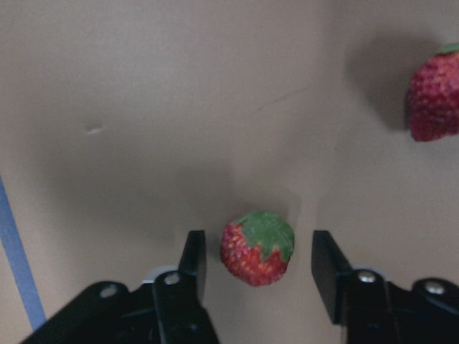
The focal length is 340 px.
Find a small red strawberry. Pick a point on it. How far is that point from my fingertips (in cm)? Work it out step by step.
Where the fingertips would meet: pixel (259, 251), depth ~ 15.9 cm
Small red strawberry: pixel (257, 240), depth ~ 13.5 cm
Ahead = object depth - fingertip depth = 13.5 - 15.9 = -2.4 cm
Right of the fingertips ~ -0.3 cm
Down from the fingertips ~ -1.0 cm
Total distance = sqrt(ahead**2 + right**2 + down**2) = sqrt((-2.4)**2 + (-0.3)**2 + (-1.0)**2) = 2.6 cm
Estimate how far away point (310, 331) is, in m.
0.194
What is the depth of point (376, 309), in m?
0.085
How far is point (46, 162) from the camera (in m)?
0.147
